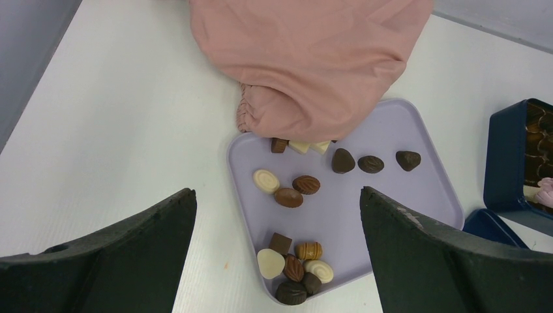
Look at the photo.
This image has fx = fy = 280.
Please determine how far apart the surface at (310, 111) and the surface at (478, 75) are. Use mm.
That's roughly 377 mm.
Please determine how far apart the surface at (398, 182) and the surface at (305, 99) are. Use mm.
That's roughly 189 mm.
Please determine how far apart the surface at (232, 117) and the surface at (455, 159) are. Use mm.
That's roughly 353 mm.
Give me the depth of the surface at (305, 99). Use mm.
Looks like 343 mm.
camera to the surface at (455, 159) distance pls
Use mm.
444 mm from the camera.
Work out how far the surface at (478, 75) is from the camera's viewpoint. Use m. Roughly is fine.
Somewhere near 0.51 m.
